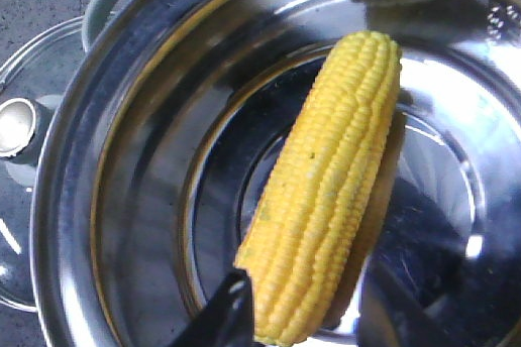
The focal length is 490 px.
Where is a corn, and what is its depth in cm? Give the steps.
Location: (295, 247)
Edge pixels: (259, 340), (381, 34)
Apparent span = sqrt((381 - 259)^2 + (340 - 34)^2) = 329 px
Real span: about 14.5 cm
Depth = focal length * real span / apparent span = 490 * 14.5 / 329 = 21.6 cm
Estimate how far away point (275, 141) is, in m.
0.272
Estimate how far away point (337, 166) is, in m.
0.207
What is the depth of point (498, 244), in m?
0.229
